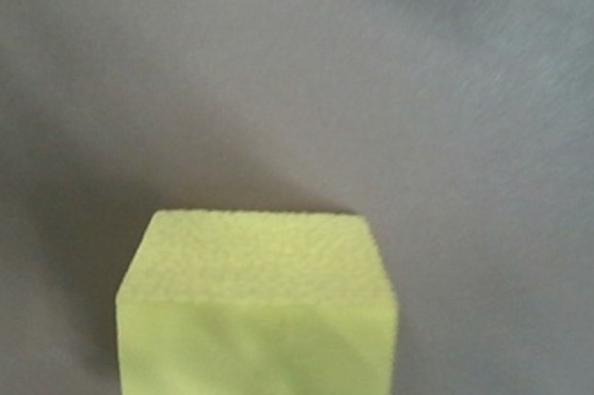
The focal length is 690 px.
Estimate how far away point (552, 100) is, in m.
0.186
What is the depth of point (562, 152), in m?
0.191
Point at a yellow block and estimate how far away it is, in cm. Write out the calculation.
Position in the image: (255, 319)
Endpoints: (121, 369), (390, 376)
Span in pixels = sqrt((390 - 121)**2 + (376 - 369)**2) = 269 px
Real span ~ 5.7 cm
Distance = focal length * real span / span in pixels = 690 * 5.7 / 269 = 14.6 cm
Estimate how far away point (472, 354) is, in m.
0.214
